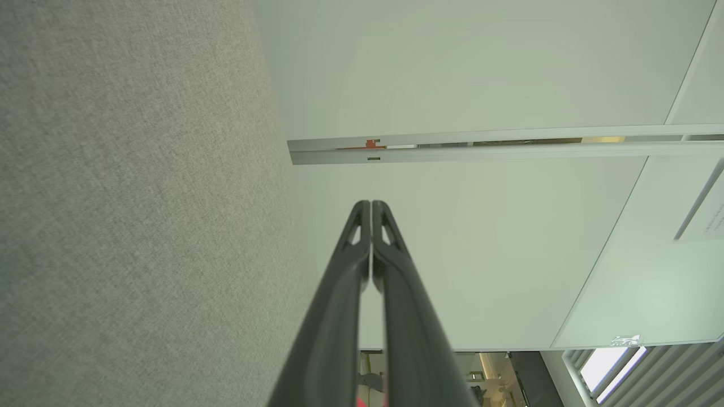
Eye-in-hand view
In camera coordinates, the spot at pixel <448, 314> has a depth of 1060mm.
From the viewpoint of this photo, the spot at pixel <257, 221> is 305mm away.
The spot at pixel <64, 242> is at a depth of 123mm.
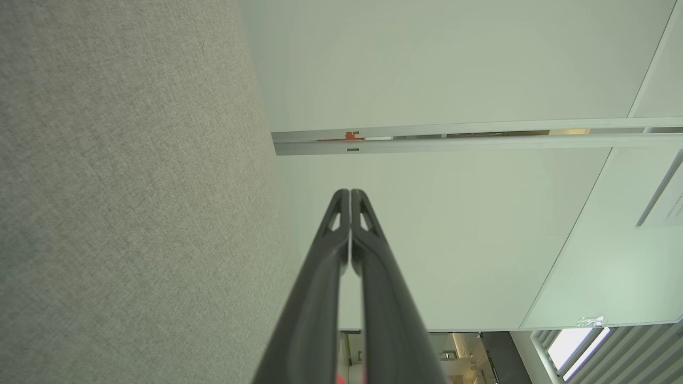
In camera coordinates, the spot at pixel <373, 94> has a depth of 678mm.
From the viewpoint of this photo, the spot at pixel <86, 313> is 133mm away.
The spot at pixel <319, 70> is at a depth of 655mm.
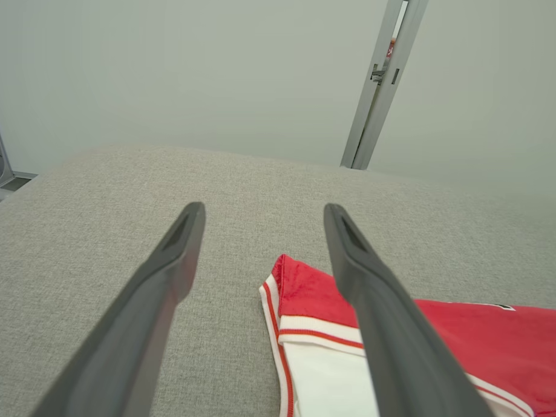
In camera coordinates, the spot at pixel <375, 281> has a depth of 77mm.
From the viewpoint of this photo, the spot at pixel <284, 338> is 207mm away.
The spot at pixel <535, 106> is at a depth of 734mm.
